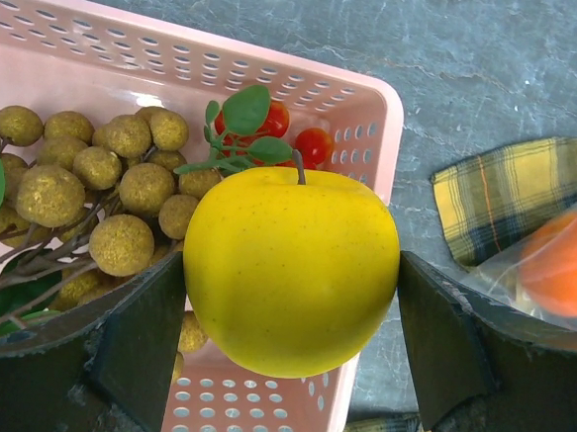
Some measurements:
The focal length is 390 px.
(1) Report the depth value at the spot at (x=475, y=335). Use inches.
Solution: ~3.3 in
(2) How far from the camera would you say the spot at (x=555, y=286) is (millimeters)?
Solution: ~268 mm
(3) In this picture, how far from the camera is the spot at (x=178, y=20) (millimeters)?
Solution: ~250 mm
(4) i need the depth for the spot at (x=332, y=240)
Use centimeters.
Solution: ~11.2 cm
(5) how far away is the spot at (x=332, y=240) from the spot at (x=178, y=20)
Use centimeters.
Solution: ~21.0 cm
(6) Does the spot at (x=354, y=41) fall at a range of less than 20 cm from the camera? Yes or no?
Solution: no
